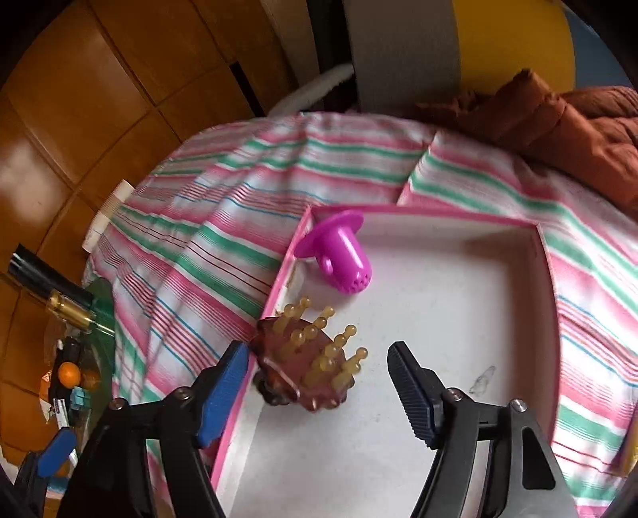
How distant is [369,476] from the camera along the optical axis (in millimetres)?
111

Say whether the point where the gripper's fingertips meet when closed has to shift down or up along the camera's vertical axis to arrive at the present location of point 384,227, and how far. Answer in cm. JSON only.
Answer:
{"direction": "up", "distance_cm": 7.6}

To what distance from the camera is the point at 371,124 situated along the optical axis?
30.0 centimetres

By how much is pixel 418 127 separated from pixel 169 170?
1.860ft

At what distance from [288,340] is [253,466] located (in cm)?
10.7

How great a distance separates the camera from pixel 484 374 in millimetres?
119

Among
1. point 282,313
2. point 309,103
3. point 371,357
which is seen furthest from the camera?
point 309,103

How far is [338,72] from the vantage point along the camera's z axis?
605 millimetres

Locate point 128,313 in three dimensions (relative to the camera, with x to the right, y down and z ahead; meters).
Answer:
(-0.260, 0.048, 0.262)

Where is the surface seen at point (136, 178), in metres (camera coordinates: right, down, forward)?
(-0.627, -0.345, 0.624)

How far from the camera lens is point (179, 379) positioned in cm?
18.9

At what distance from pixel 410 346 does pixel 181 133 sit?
0.993 m

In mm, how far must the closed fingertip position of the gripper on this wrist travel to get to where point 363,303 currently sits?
55

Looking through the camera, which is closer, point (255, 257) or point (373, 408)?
point (373, 408)

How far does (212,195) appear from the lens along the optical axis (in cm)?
32.5

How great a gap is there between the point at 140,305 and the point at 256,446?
0.247 meters

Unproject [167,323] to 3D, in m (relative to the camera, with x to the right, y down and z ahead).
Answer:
(-0.158, 0.048, 0.221)

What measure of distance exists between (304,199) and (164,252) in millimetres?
219

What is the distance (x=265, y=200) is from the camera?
275mm

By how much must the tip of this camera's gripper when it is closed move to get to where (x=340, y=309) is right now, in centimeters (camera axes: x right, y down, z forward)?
(1.5, -1.4, 4.4)

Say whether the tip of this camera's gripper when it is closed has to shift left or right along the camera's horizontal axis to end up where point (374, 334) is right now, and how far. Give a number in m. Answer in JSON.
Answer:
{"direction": "right", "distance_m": 0.037}

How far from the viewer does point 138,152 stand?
0.593 m

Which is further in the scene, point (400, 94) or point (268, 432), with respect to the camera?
point (400, 94)

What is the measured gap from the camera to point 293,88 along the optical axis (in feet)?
3.379

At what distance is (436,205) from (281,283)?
15.1 centimetres

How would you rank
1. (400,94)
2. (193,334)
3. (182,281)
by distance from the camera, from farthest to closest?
1. (400,94)
2. (182,281)
3. (193,334)

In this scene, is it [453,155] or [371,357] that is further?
[453,155]
